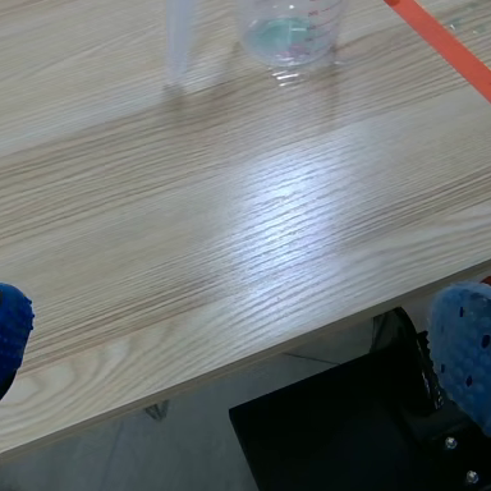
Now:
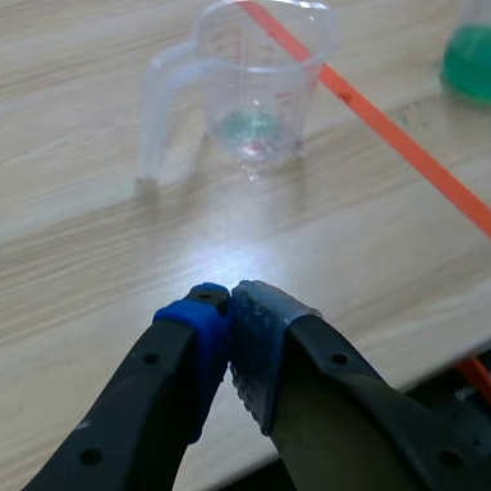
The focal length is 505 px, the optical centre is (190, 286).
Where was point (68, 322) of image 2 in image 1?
[89, 220]
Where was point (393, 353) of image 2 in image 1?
[411, 258]
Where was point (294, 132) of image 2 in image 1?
[329, 36]
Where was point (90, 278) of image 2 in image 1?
[112, 179]
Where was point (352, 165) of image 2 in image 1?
[391, 71]
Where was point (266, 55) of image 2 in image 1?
out of view
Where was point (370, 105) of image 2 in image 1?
[419, 8]
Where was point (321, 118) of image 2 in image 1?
[363, 23]
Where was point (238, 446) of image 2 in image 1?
[242, 338]
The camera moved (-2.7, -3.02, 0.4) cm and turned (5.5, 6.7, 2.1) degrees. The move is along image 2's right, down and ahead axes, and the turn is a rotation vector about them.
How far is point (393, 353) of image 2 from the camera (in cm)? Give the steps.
Same point in image 1: (411, 258)
Lens distortion: small
Corrected for the turn = (411, 258) rotated by (-5.5, -6.7, -2.1) degrees = (343, 300)
Shift in y = 300 − 353 = -53 px
Pixels from centre = 300 − 286 = 14 px
Depth = (focal length × move down − pixels from centre × move ahead) / shift = (505 × (-3.02) − 14 × 0.4) / (-53) = (-1525.1 − 5.6) / (-53) = -1530.7 / (-53) = 28.9 cm
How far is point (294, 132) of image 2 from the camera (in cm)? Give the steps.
Same point in image 1: (329, 36)
Lens distortion: small
Corrected for the turn = (329, 36) rotated by (-5.5, -6.7, -2.1) degrees = (255, 95)
Shift in x = 255 − 294 = -39 px
Pixels from centre = 255 − 190 = 65 px
Depth = (focal length × move right − pixels from centre × move ahead) / shift = (505 × (-2.7) − 65 × 0.4) / (-39) = (-1363.5 − 26) / (-39) = -1389.5 / (-39) = 35.6 cm
